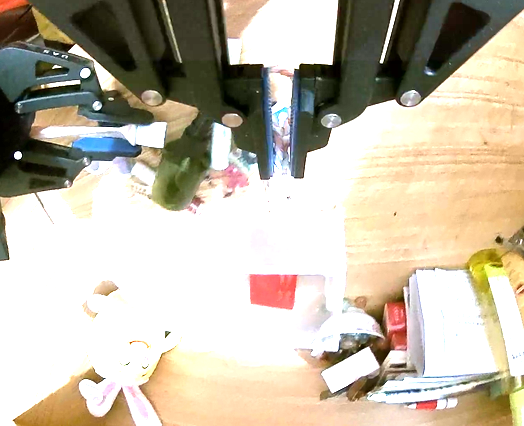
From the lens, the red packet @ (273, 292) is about 29.7 centimetres away.
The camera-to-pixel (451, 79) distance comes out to 13.3 centimetres.
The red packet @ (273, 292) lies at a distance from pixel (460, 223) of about 23.0 centimetres.
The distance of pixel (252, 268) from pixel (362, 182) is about 11.9 centimetres.
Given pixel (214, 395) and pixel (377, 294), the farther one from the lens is pixel (214, 395).
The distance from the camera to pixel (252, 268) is 19.5 centimetres.
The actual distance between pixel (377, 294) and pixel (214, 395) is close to 32.1 centimetres.
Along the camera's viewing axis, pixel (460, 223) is 21.1 centimetres out.
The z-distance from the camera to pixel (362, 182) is 21.2 centimetres.
